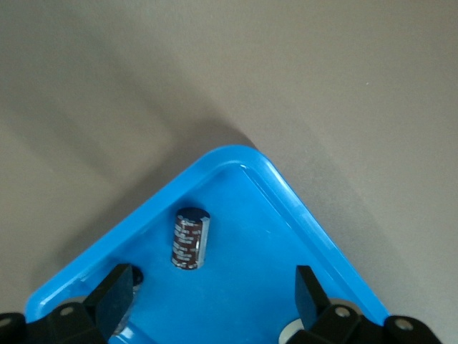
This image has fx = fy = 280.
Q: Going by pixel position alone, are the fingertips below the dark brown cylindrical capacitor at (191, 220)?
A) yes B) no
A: A
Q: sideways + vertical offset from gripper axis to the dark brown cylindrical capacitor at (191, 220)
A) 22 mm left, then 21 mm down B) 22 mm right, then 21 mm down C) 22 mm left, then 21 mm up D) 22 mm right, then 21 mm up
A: C
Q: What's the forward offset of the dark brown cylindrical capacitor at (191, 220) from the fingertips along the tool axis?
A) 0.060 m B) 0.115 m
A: A
